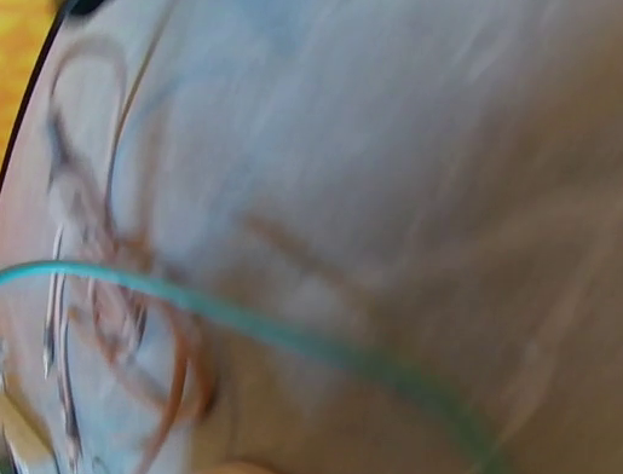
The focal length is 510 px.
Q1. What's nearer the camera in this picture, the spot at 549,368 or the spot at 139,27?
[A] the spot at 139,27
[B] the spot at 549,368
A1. [B]

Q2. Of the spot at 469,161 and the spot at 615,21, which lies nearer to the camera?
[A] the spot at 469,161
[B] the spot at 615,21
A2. [B]

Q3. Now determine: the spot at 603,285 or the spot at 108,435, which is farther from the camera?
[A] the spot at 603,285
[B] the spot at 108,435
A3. [B]

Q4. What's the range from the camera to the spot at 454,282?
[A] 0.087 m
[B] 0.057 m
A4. [A]

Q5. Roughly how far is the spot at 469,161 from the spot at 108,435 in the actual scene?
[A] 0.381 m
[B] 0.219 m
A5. [B]

